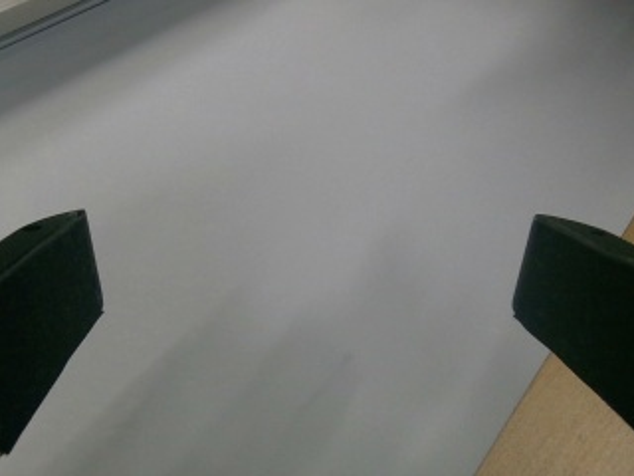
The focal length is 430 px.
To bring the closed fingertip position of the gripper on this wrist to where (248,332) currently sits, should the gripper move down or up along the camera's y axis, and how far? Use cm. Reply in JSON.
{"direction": "down", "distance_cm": 2.7}

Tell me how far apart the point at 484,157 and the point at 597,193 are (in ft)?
0.151

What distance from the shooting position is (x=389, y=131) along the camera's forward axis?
18.7cm

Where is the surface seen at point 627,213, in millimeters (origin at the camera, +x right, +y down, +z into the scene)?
(120, -10, 179)

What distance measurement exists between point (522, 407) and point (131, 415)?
0.115 meters

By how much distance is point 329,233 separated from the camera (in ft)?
0.513

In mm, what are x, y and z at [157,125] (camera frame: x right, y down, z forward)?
(-66, -46, 173)

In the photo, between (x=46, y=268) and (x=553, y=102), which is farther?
(x=553, y=102)

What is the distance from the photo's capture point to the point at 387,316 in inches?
5.61

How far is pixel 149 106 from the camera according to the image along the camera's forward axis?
178 millimetres

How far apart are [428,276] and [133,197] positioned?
0.110 metres

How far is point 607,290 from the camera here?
0.075 m

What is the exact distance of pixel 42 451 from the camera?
0.108 metres

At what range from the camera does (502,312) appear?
149 mm

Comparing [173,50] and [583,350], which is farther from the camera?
[173,50]

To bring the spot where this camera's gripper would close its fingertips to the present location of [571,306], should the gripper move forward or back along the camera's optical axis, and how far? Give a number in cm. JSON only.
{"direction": "back", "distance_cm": 3.0}

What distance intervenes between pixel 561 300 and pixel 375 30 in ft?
0.598

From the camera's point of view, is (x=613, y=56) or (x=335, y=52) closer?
(x=335, y=52)

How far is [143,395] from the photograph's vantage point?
11.9 cm

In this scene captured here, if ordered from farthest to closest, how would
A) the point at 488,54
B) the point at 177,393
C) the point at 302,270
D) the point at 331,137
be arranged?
the point at 488,54
the point at 331,137
the point at 302,270
the point at 177,393

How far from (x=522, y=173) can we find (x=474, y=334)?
0.254 feet

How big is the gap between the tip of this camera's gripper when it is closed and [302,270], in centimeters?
3.6

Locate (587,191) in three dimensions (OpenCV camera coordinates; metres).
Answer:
(0.108, -0.019, 0.183)

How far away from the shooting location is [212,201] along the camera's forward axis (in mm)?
157

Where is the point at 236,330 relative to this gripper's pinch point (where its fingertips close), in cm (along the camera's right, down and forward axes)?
(-2.5, 2.7, 2.1)

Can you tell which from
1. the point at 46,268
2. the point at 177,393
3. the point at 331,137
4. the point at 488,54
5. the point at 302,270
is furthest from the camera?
the point at 488,54
